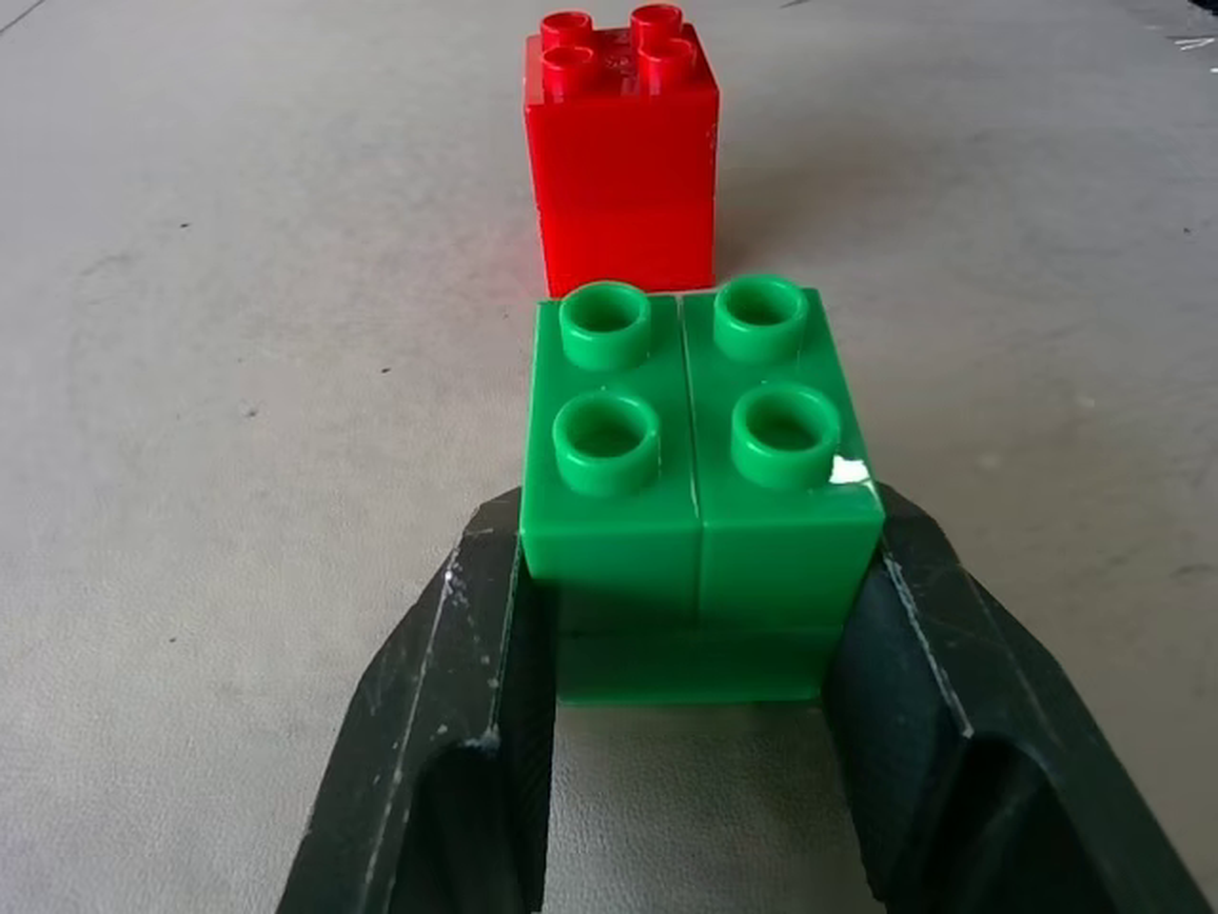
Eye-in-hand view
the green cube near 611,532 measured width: 1.7 cm
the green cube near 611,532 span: 4.0 cm
